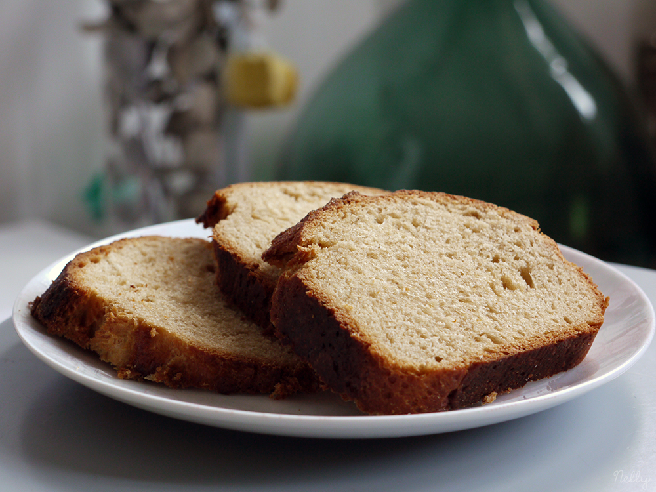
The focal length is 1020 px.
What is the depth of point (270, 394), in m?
0.318
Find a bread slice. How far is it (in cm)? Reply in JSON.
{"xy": [430, 301], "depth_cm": 31.8}
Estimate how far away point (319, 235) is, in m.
0.331
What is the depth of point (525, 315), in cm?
32.9
